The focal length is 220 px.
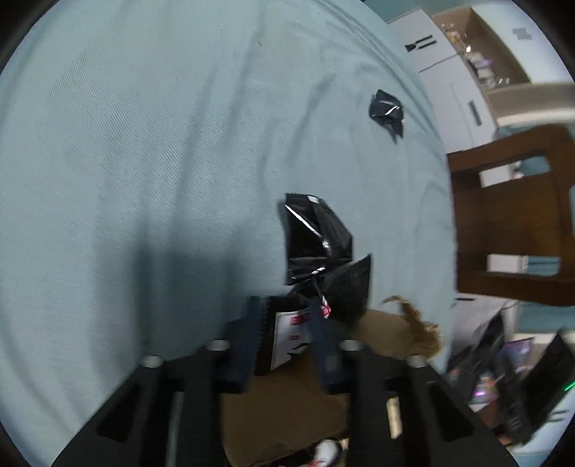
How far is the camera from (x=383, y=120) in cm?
23.4

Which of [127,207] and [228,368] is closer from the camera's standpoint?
[228,368]

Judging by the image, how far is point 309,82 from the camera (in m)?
0.169

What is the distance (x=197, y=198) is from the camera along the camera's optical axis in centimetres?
11.9

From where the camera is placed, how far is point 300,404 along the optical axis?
0.092 meters

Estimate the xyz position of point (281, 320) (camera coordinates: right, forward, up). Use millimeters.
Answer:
(-2, 112, -39)

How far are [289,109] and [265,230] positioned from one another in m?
0.103

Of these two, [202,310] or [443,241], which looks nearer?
[202,310]

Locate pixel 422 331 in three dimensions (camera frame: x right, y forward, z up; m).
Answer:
(0.073, 0.096, -0.046)

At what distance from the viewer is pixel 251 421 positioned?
8.3 centimetres

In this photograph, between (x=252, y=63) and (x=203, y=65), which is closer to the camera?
(x=203, y=65)

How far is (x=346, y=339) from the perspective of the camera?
0.086 m

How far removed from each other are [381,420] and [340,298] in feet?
0.301

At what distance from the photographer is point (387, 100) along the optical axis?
8.72 inches

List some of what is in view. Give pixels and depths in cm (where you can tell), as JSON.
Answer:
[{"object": "brown cardboard box", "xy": [284, 412], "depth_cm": 8.7}, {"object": "brown wooden chair", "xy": [510, 215]}]

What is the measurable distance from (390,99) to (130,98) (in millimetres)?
286

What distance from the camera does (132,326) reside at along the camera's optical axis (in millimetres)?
95

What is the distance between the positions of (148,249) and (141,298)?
2.7 centimetres
